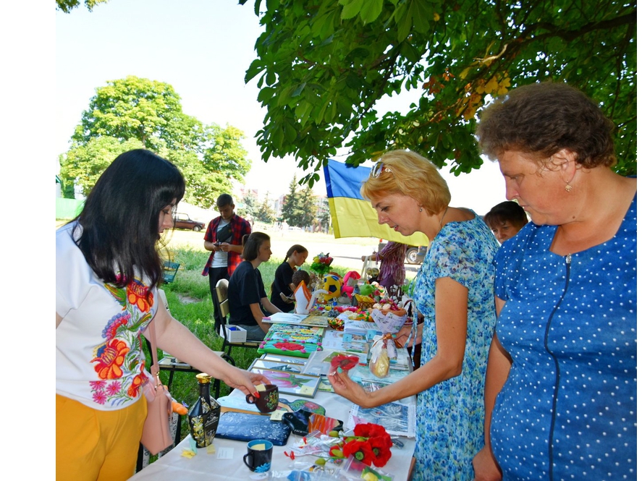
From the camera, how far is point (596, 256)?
1020 millimetres

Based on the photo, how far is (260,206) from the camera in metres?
39.9

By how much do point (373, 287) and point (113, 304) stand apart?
334 centimetres

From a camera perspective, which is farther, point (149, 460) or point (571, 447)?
point (149, 460)

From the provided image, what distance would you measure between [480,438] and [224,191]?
28.9 meters

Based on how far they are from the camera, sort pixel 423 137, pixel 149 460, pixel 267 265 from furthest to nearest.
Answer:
pixel 267 265 > pixel 423 137 > pixel 149 460

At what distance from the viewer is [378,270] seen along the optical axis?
20.3ft

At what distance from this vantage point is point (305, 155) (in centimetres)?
328

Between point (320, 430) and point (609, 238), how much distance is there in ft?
3.97

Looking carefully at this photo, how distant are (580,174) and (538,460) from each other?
0.69 metres

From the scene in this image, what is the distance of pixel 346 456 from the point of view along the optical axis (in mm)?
1524

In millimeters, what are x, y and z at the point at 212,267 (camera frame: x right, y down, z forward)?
(-1449, 369, 6309)

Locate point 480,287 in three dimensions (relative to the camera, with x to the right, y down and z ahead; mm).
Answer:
(546, 161, 1564)

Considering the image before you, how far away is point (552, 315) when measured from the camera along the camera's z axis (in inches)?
41.8

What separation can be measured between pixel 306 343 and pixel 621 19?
10.6 feet

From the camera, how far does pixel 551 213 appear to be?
3.62 ft

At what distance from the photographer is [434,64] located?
4.41 m

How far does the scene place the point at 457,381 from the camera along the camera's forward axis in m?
1.62

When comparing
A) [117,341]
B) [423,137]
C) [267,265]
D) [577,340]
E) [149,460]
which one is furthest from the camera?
[267,265]

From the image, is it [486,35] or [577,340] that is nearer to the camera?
[577,340]

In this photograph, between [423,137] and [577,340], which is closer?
[577,340]

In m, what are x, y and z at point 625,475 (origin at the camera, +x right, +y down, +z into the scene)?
(0.66, 0.51, 0.97)

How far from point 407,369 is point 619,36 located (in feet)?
13.3
